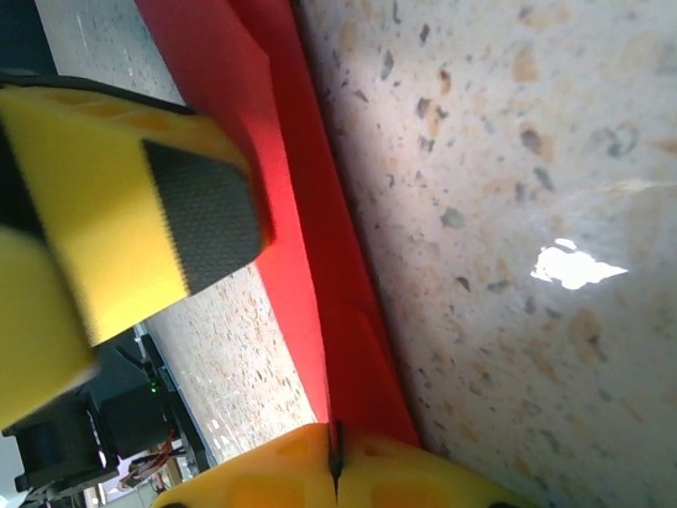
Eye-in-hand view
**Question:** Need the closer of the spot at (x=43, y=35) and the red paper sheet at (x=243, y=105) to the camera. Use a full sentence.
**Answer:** The spot at (x=43, y=35) and the red paper sheet at (x=243, y=105) differ in depth, and the closer of them is the red paper sheet at (x=243, y=105).

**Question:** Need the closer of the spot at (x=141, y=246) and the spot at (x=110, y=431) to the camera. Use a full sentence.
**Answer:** The spot at (x=141, y=246) and the spot at (x=110, y=431) differ in depth, and the closer of them is the spot at (x=141, y=246).

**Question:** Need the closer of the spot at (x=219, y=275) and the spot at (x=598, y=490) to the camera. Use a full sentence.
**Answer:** The spot at (x=219, y=275) and the spot at (x=598, y=490) differ in depth, and the closer of them is the spot at (x=598, y=490).

